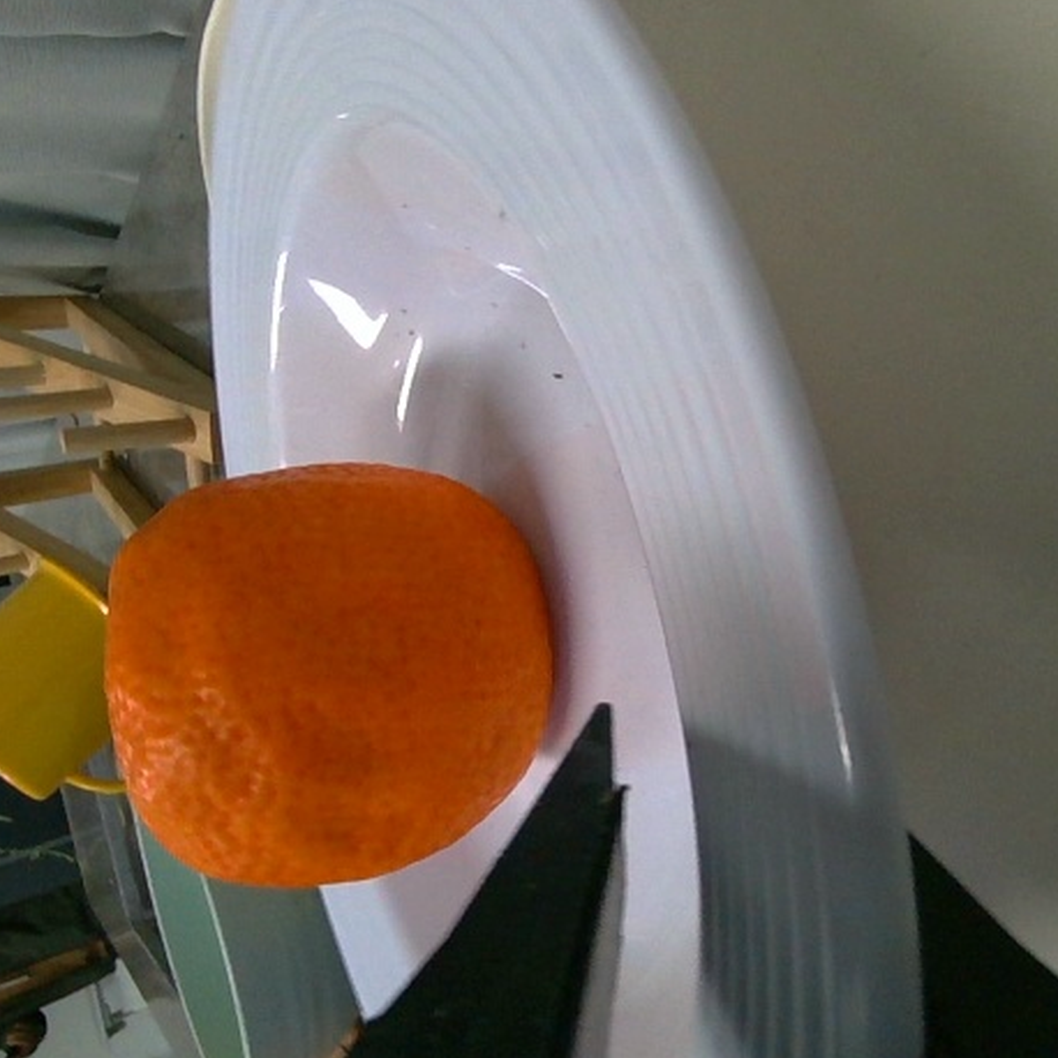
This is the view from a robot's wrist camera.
how wide would u say the orange at (326,657) is
6.5cm.
Estimate the distance that separates the orange at (326,657) and the plate at (486,282).
6.7cm.
closer one? the plate at (486,282) / the orange at (326,657)
The orange.
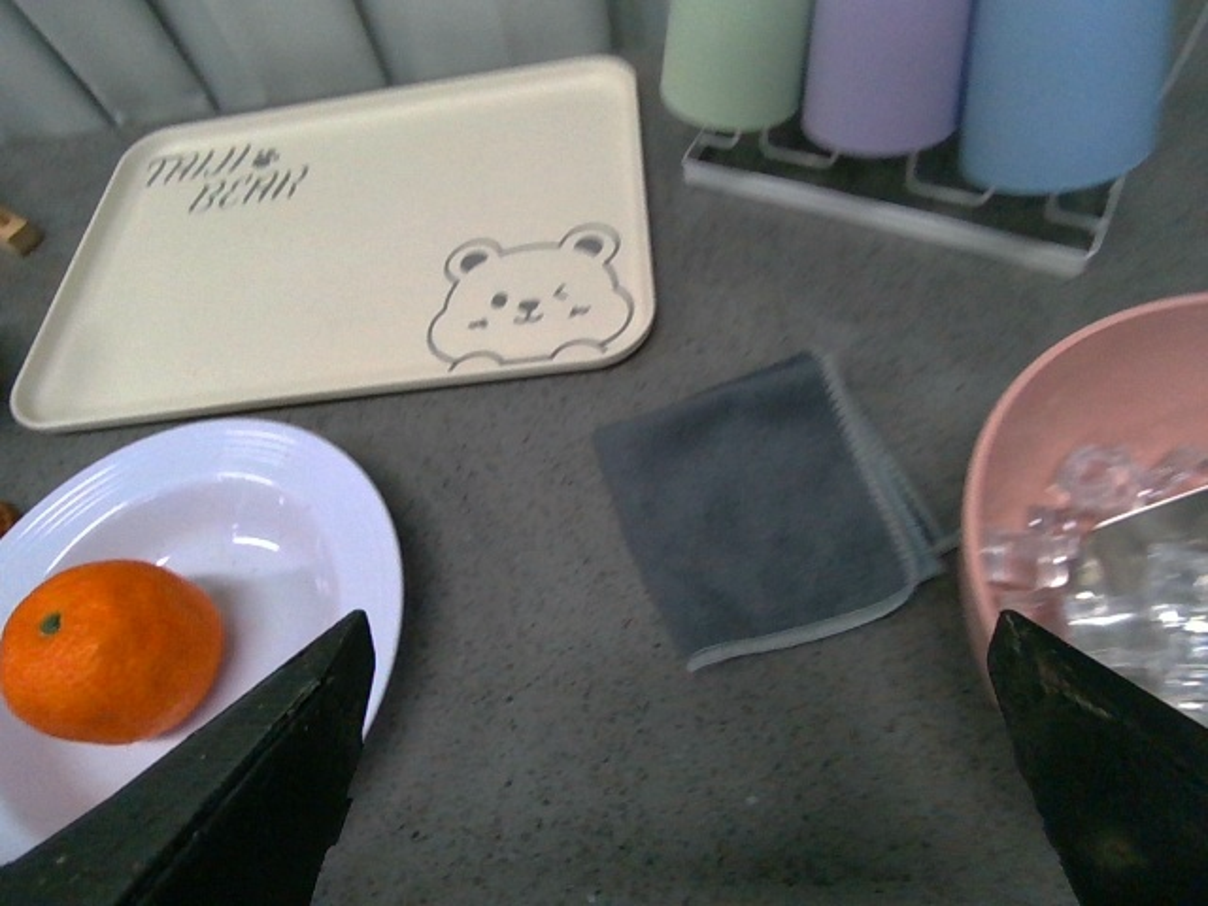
Estimate the distance that separates the orange at (110,650) and the cup rack at (916,197).
44.3cm.
closer one? the pink bowl at (1125,378) / the plate at (435,234)
The pink bowl.
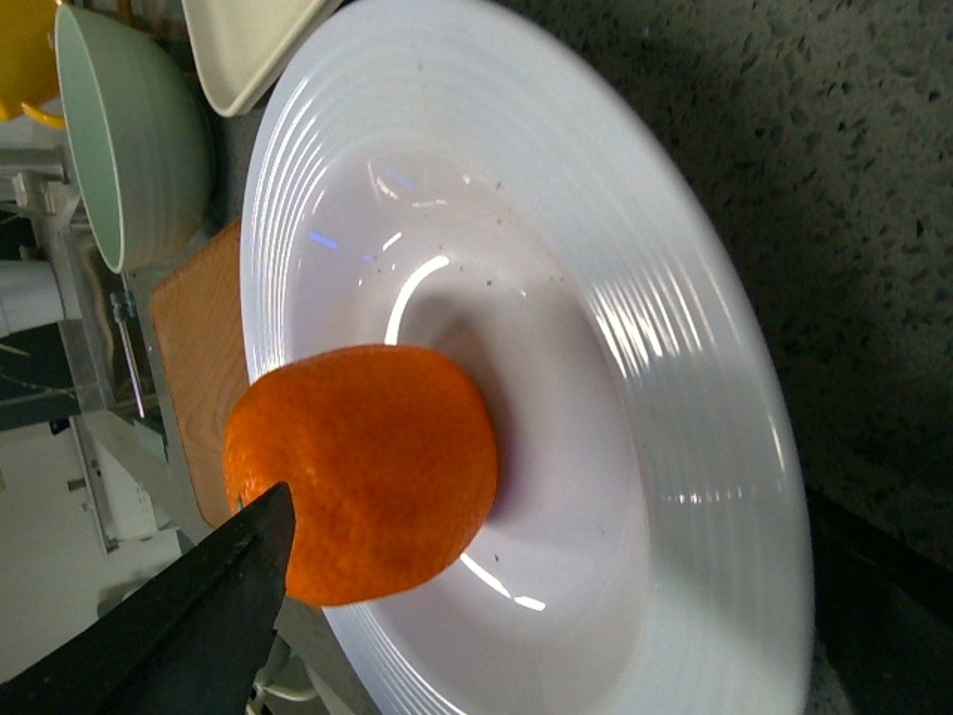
Estimate the distance that separates the plate at (457,194) and the orange at (375,432).
6.1cm.
